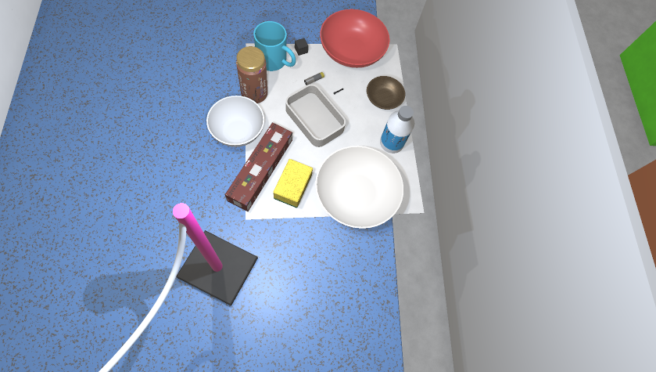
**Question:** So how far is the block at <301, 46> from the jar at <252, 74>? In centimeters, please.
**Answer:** 20.6 cm

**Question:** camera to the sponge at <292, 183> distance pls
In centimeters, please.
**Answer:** 92.4 cm

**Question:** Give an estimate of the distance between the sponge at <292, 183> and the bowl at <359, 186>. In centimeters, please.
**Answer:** 15.1 cm

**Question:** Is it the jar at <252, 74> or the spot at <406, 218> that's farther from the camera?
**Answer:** the spot at <406, 218>

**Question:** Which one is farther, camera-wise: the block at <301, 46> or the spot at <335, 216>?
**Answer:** the block at <301, 46>

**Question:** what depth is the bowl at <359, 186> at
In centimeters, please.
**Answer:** 97.4 cm

